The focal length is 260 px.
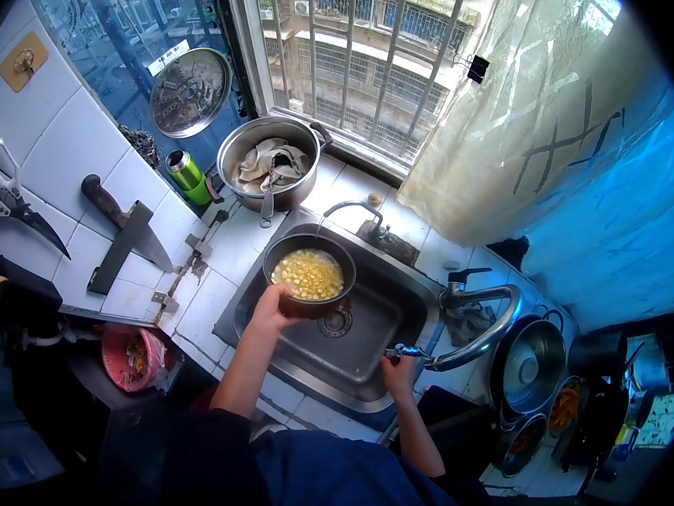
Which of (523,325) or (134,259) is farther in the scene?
(523,325)

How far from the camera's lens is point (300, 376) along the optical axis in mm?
570

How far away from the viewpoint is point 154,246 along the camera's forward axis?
1.519ft

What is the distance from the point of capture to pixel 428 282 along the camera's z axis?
2.150 feet

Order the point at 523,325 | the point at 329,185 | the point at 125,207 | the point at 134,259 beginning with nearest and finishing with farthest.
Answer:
the point at 125,207
the point at 134,259
the point at 523,325
the point at 329,185

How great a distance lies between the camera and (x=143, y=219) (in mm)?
394

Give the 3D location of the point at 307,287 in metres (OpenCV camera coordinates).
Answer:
(-0.068, 0.080, 0.603)

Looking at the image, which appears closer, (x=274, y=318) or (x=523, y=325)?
(x=274, y=318)

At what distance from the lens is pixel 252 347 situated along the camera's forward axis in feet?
1.312

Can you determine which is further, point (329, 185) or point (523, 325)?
point (329, 185)

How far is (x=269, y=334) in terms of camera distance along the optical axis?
42.4cm

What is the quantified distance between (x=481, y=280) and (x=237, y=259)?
0.690 m

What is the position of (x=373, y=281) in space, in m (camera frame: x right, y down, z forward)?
(0.120, 0.093, 0.838)

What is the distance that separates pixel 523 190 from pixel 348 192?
1.497 feet

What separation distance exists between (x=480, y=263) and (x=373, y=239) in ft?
1.114

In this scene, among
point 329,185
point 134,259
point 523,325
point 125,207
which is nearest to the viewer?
point 125,207

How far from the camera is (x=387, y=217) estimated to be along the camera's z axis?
70.1cm

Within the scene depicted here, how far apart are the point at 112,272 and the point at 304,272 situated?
0.439 meters

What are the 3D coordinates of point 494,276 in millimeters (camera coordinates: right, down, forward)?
(478, 68, 681)

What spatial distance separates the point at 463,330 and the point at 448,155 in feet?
1.352

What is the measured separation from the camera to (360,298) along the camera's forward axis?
834 mm

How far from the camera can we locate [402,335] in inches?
32.17

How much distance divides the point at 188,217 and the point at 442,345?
27.90 inches
